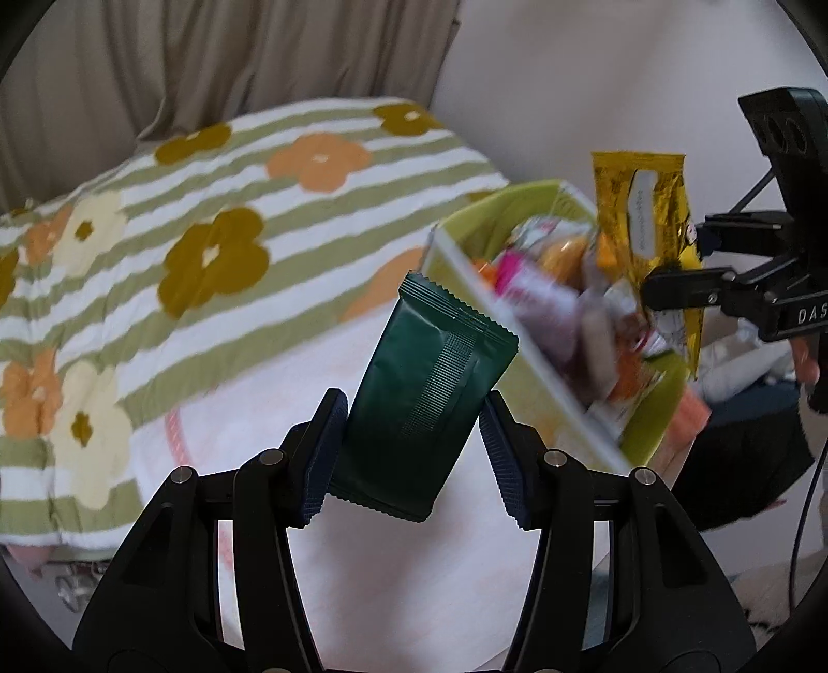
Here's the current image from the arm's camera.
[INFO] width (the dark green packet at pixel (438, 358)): 4.7 centimeters.
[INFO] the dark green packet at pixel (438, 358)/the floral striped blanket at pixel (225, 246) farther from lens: The floral striped blanket.
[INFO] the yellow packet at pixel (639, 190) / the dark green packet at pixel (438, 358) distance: 13.0 centimeters.
